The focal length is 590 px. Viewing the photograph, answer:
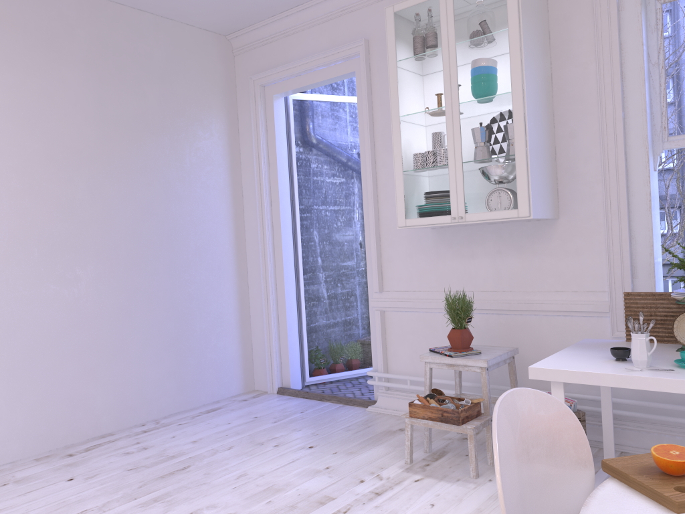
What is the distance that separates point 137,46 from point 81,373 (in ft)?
7.52

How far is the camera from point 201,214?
461 cm

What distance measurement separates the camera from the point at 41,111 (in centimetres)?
368

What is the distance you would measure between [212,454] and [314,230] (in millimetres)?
2135

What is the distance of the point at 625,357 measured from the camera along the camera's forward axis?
2.39 meters

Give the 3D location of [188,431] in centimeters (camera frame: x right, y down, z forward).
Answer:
(-101, 115, 390)

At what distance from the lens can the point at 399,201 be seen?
349cm

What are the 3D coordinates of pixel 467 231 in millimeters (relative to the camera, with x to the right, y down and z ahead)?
(773, -159, 3658)

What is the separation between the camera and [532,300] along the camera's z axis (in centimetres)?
341

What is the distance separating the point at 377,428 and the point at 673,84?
8.36 feet

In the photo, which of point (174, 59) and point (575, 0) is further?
point (174, 59)

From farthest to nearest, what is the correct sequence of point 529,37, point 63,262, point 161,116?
point 161,116 → point 63,262 → point 529,37

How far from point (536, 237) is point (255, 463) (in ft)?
6.60

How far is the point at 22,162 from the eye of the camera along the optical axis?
3588 millimetres

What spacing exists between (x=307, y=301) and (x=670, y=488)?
3.92 metres

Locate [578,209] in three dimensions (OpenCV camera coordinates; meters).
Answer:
(1.29, -0.26, 3.23)

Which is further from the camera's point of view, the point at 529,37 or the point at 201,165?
the point at 201,165

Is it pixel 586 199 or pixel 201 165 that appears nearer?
pixel 586 199

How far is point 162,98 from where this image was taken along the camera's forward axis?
4.37m

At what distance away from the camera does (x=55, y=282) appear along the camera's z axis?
3.72m

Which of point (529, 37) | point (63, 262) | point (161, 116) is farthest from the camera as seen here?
point (161, 116)

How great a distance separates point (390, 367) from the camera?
4.08 metres

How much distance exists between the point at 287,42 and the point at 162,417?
294 cm
